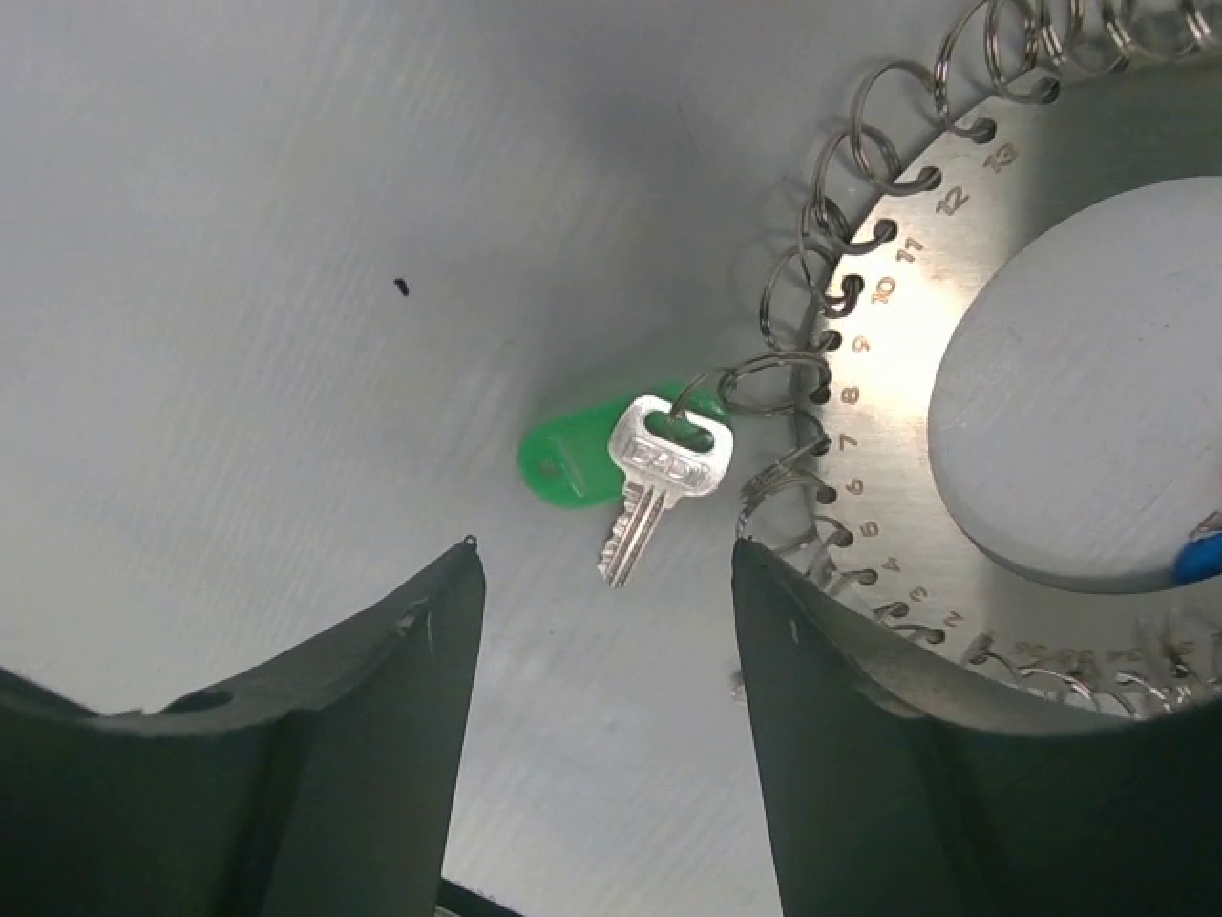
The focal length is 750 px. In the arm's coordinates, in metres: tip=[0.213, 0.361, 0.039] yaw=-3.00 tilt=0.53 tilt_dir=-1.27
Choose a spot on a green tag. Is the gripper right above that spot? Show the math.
Green tag: pixel (566, 467)
Going straight down, the gripper lands at: (616, 512)
Offset right in the image ~ -0.010 m
Offset up in the image ~ 0.013 m
Image right, in the arm's axes = (cos(yaw), sin(yaw)) = (cos(-3.00), sin(-3.00)) = (-0.990, -0.141)
Image up, in the arm's axes = (-sin(yaw), cos(yaw)) = (0.141, -0.990)
Move = offset right * image right + offset up * image up = -0.010 * (-0.990, -0.141) + 0.013 * (0.141, -0.990) = (0.012, -0.011) m
New position = tip + move = (0.213, 0.361) + (0.012, -0.011) = (0.225, 0.350) m
Length of the move = sqrt(0.012**2 + (-0.011)**2) = 0.016 m
Lined up (within 0.02 m)? 0.016 < 0.02, so yes
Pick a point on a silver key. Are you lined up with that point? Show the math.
Silver key: pixel (663, 469)
Going straight down, the gripper lands at: (616, 512)
Offset right in the image ~ 0.011 m
Offset up in the image ~ 0.013 m
Image right, in the arm's axes = (cos(yaw), sin(yaw)) = (cos(-3.00), sin(-3.00)) = (-0.990, -0.141)
Image up, in the arm's axes = (-sin(yaw), cos(yaw)) = (0.141, -0.990)
Move = offset right * image right + offset up * image up = 0.011 * (-0.990, -0.141) + 0.013 * (0.141, -0.990) = (-0.009, -0.014) m
New position = tip + move = (0.213, 0.361) + (-0.009, -0.014) = (0.204, 0.347) m
Length of the move = sqrt((-0.009)**2 + (-0.014)**2) = 0.017 m
Lined up (within 0.02 m)? 0.017 < 0.02, so yes
